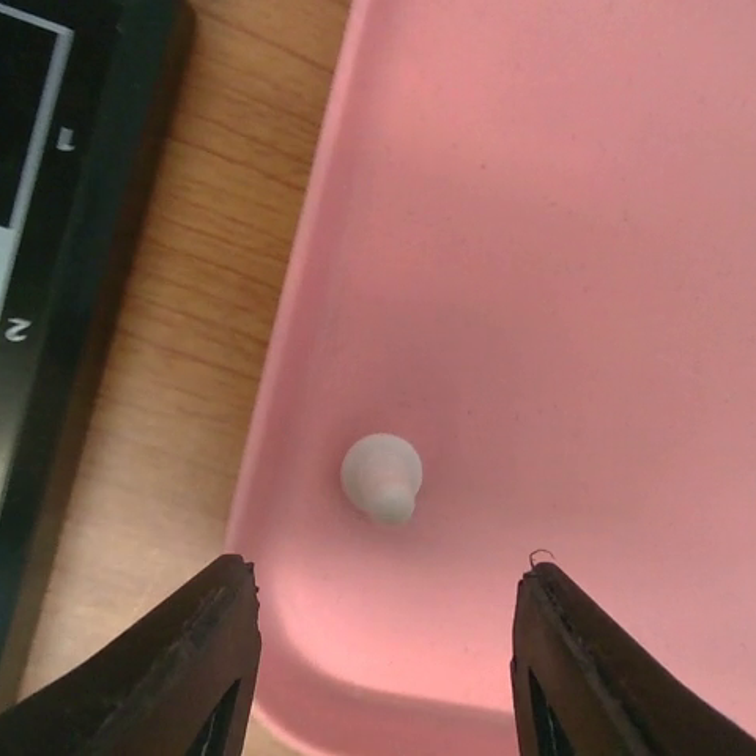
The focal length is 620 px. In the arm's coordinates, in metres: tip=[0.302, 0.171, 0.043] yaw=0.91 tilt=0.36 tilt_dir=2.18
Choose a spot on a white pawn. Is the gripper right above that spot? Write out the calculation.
White pawn: at (380, 471)
Spot straight below the gripper: (378, 529)
Offset right in the picture ≈ 0.000 m
Offset up in the picture ≈ 0.015 m
Picture right, in the arm's axes = (cos(yaw), sin(yaw)) = (cos(0.91), sin(0.91)) = (0.614, 0.790)
Picture up, in the arm's axes = (-sin(yaw), cos(yaw)) = (-0.790, 0.614)
Move = offset right · picture right + offset up · picture up = 0.000 · (0.614, 0.790) + 0.015 · (-0.790, 0.614) = (-0.012, 0.009) m
New position = tip + move = (0.302, 0.171) + (-0.012, 0.009) = (0.290, 0.180) m
Length of the move = √((-0.012)² + 0.009²) = 0.015 m
Lined up (within 0.02 m)? 0.015 < 0.02, so yes
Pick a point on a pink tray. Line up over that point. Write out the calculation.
Pink tray: at (591, 263)
Spot straight below the gripper: (378, 529)
Offset right in the picture ≈ 0.042 m
Offset up in the picture ≈ 0.053 m
Picture right, in the arm's axes = (cos(yaw), sin(yaw)) = (cos(0.91), sin(0.91)) = (0.614, 0.790)
Picture up, in the arm's axes = (-sin(yaw), cos(yaw)) = (-0.790, 0.614)
Move = offset right · picture right + offset up · picture up = 0.042 · (0.614, 0.790) + 0.053 · (-0.790, 0.614) = (-0.016, 0.066) m
New position = tip + move = (0.302, 0.171) + (-0.016, 0.066) = (0.286, 0.237) m
Length of the move = √((-0.016)² + 0.066²) = 0.068 m
Lined up before moving (within 0.02 m)? 0.068 ≥ 0.02, so no
